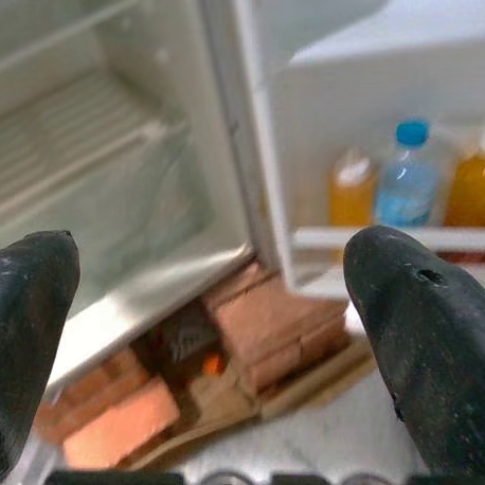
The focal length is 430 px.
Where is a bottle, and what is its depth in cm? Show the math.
Location: (409, 178)
Endpoints: (383, 168), (439, 179)
Size in the image = sqrt((439 - 383)^2 + (179 - 168)^2) = 57 px
Actual size: about 5.9 cm
Depth = focal length * actual size / size in the image = 430 * 5.9 / 57 = 44.5 cm
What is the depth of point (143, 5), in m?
0.526
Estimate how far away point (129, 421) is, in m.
0.752
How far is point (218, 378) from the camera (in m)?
0.829
